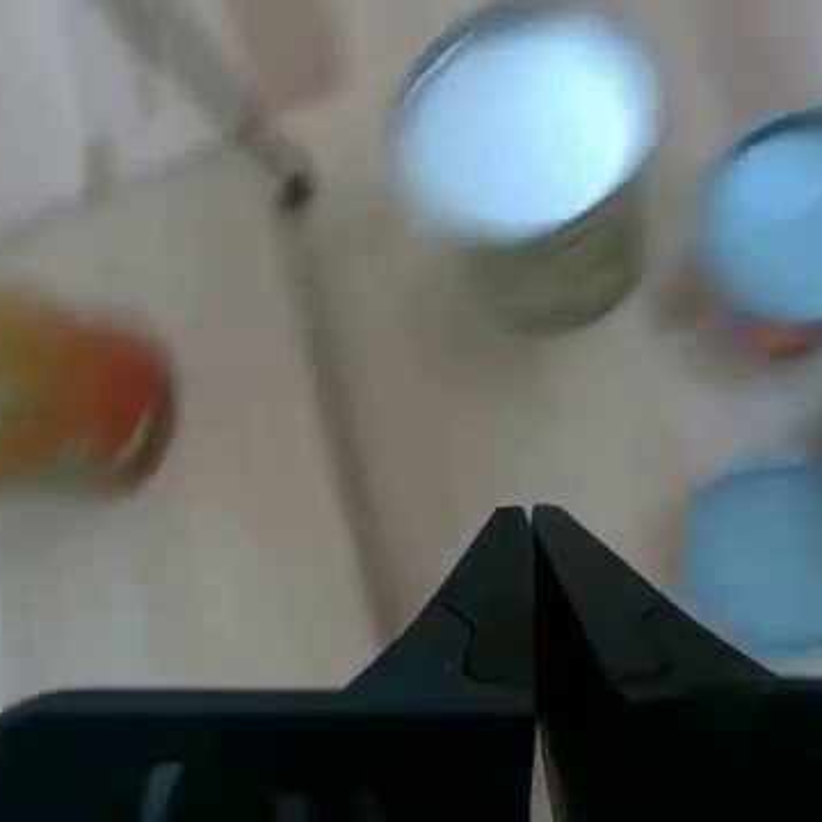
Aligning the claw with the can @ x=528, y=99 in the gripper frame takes 1 cm right and 7 cm up.
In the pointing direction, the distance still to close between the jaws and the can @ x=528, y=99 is 12 cm.
